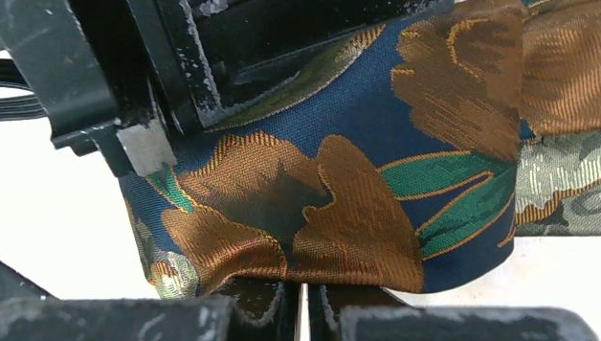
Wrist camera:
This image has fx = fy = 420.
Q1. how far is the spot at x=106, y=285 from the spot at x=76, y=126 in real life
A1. 15.2 centimeters

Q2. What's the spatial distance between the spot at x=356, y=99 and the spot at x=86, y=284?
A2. 17.7 centimeters

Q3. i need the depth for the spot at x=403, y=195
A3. 8.9 centimeters

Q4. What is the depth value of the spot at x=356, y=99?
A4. 8.5 centimeters

